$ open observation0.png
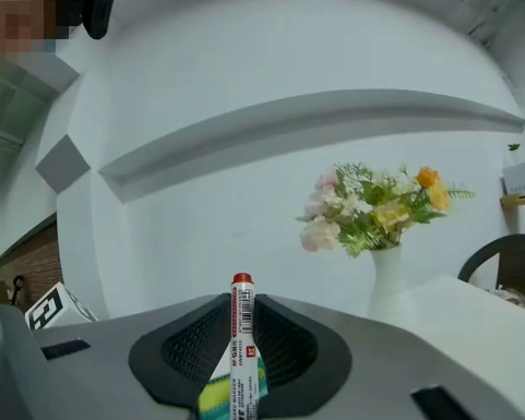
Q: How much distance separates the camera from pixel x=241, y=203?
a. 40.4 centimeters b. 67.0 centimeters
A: b.
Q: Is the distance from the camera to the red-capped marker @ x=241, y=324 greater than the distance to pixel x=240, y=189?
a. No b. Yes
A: a.
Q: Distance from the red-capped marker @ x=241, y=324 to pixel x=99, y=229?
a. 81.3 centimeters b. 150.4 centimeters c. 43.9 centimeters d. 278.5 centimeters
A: a.
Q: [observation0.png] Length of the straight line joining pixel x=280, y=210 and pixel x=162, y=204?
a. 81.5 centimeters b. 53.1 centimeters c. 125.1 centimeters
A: b.
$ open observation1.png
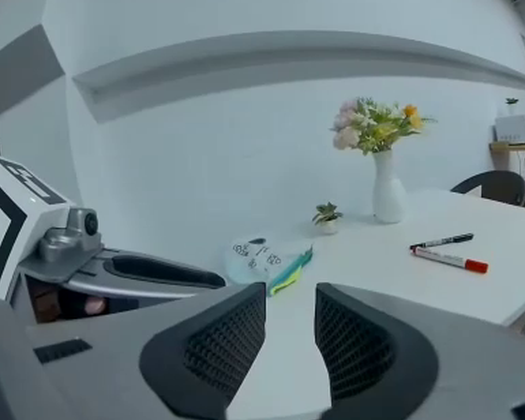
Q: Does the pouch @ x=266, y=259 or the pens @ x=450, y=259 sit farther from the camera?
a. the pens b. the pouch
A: b.
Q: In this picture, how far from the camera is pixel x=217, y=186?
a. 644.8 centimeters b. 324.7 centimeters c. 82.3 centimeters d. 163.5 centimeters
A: c.
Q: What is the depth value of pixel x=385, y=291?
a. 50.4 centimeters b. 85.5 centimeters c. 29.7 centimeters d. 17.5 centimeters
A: c.
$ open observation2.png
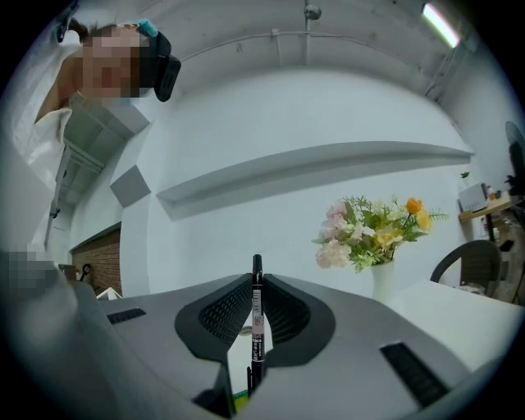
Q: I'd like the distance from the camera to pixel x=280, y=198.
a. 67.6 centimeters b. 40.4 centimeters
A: a.
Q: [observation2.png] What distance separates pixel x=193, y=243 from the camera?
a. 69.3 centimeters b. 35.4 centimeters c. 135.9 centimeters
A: a.
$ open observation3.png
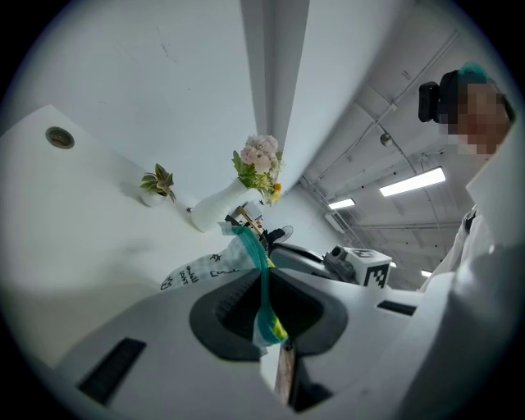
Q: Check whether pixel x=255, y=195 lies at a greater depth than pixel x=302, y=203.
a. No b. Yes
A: a.
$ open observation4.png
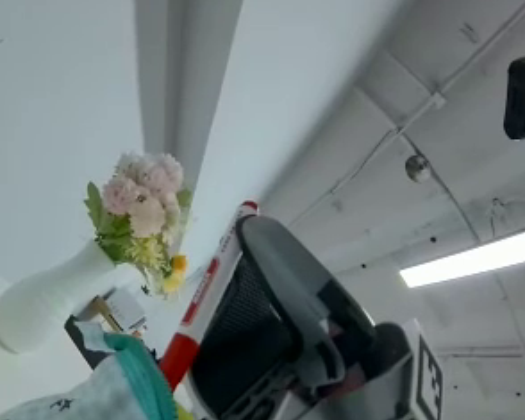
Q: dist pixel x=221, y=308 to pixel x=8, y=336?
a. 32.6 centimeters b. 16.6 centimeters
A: a.
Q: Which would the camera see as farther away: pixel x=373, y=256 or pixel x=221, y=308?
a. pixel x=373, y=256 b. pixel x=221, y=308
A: a.
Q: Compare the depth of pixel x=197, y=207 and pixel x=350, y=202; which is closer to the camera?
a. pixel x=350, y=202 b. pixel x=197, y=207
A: b.
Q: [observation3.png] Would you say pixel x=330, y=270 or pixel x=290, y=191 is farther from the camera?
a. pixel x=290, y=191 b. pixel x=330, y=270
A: a.
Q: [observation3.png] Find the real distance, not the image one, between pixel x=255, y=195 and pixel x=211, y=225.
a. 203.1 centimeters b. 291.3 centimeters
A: a.
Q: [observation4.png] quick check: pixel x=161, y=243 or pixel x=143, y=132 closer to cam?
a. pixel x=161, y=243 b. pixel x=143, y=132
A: a.
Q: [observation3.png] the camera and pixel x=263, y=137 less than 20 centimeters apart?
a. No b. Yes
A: a.
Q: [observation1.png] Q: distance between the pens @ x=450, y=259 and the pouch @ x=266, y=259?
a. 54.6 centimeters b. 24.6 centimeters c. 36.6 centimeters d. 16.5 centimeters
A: c.
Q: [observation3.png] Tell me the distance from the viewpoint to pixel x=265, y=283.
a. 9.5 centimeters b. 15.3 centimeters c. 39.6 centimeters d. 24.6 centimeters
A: a.
